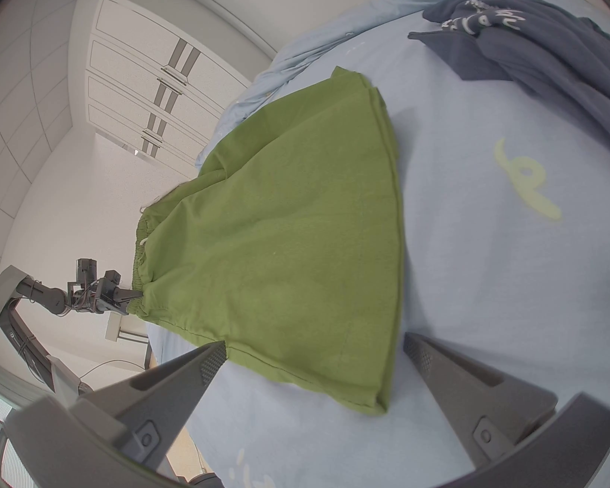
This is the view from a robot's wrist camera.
Of the two, point (216, 248) and point (305, 228), which is closest to the camera?

point (305, 228)

Please report the distance between the lens and point (390, 86). Use cm. Round it.

15 centimetres

Estimate the distance that separates point (305, 228) and point (246, 396). Use cm. Round it.

13 centimetres

closest to cam between point (436, 273) and point (246, 396)?

point (436, 273)

is point (167, 255) behind point (319, 310) depth-wise
Write 1 for yes and 0 for no.

1

How far would I have to move to get from point (167, 255) to point (390, 86) in a straight line (cm)? Round it.

36 centimetres

Find the distance between point (216, 248) and point (319, 310). Use cm. Round it.

15 centimetres

